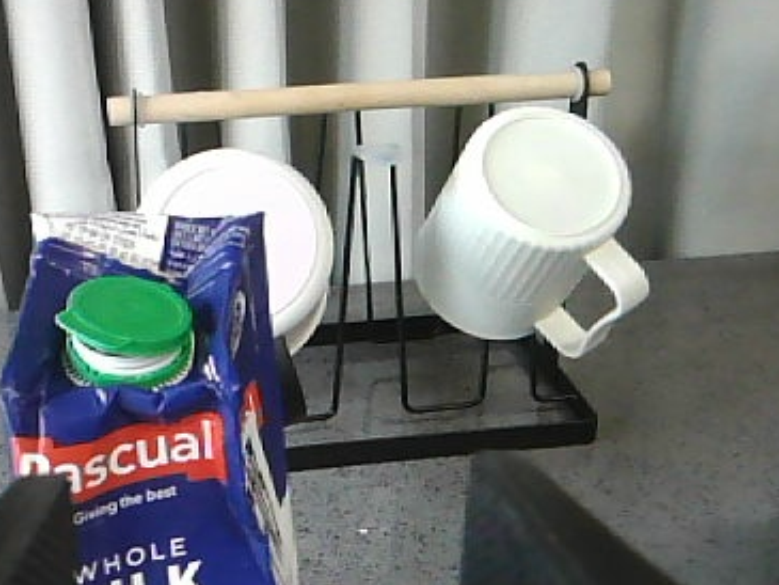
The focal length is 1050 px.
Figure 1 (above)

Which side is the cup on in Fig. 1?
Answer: right
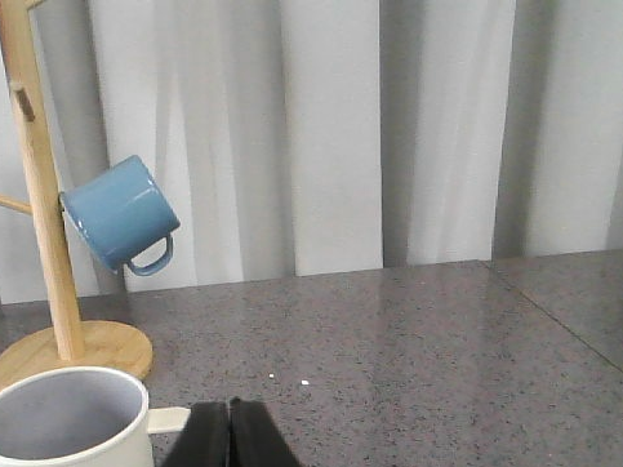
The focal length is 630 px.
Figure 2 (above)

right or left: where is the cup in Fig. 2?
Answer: left
